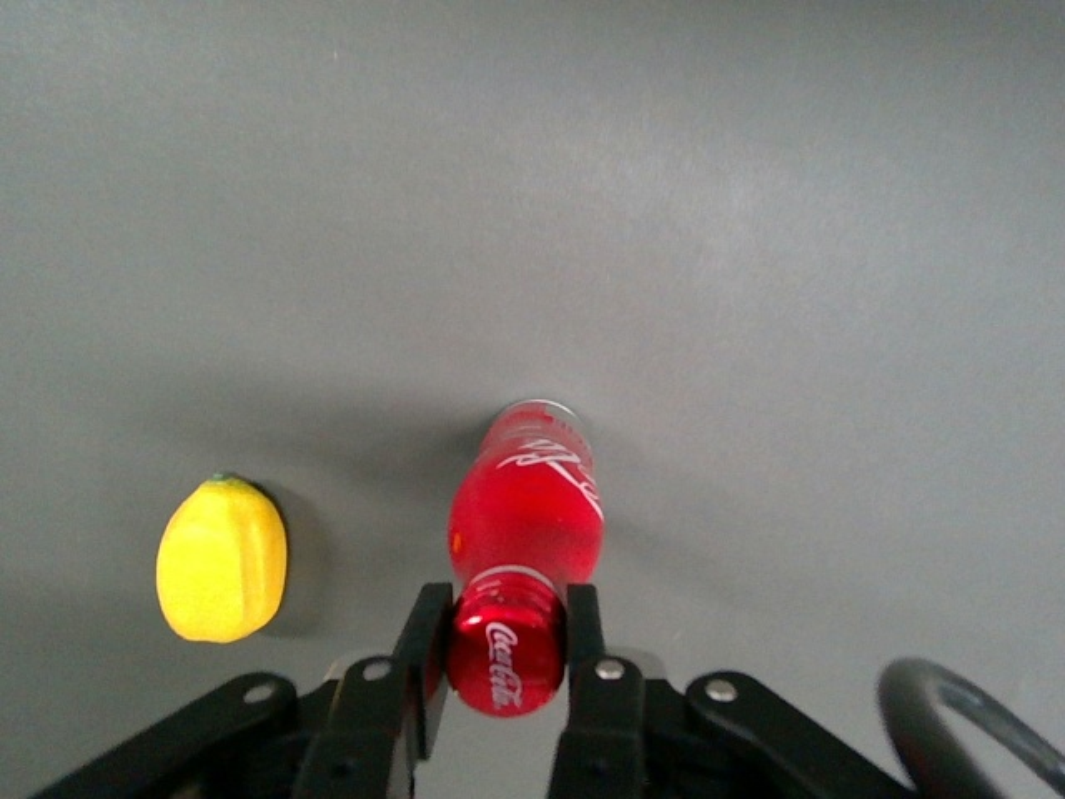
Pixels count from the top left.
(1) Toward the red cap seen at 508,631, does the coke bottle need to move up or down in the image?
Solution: down
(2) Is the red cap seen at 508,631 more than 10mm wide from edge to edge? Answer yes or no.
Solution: Yes
